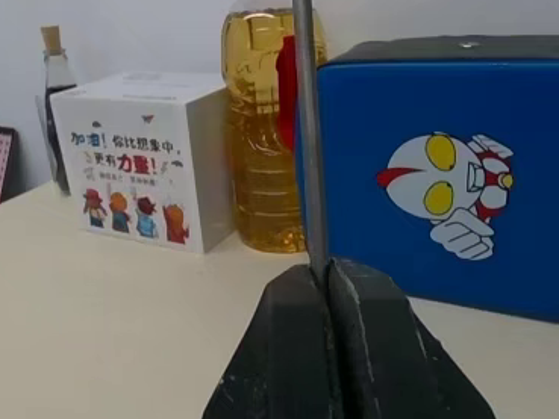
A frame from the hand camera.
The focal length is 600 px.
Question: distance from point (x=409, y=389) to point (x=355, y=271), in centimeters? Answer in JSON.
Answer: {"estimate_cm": 2.4}

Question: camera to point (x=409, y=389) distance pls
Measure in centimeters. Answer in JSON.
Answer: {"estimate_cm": 6.5}

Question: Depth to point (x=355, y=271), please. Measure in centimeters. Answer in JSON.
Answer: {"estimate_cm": 8.6}

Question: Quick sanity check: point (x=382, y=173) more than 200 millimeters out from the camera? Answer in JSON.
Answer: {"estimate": true}

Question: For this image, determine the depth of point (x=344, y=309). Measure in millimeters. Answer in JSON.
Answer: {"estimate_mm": 80}

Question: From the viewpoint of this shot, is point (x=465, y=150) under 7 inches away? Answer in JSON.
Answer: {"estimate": false}

